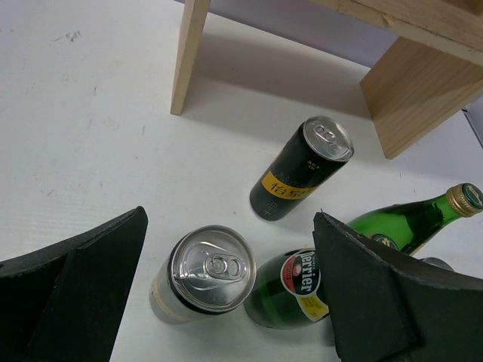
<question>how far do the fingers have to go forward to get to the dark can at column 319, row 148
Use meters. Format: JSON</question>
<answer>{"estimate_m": 0.115}</answer>
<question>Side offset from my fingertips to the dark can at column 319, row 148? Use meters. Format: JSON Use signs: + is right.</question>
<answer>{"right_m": 0.077}</answer>
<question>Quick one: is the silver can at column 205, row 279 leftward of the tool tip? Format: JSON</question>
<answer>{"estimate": true}</answer>
